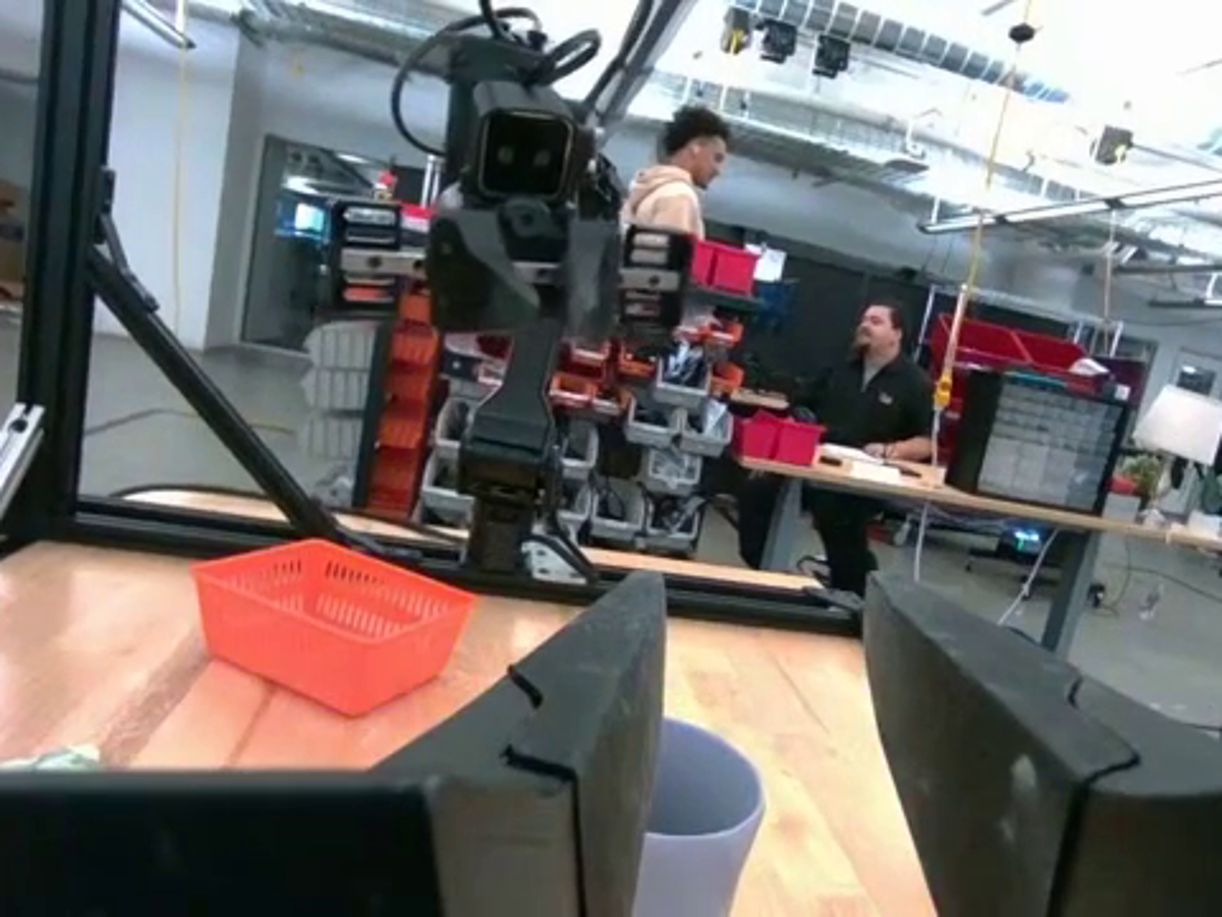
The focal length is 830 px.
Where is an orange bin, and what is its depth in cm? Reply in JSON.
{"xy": [380, 610], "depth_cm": 58.1}
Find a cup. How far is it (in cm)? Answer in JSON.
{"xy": [709, 803], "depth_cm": 34.7}
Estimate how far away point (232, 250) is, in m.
4.722
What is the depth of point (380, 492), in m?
2.553
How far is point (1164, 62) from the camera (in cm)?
384.5
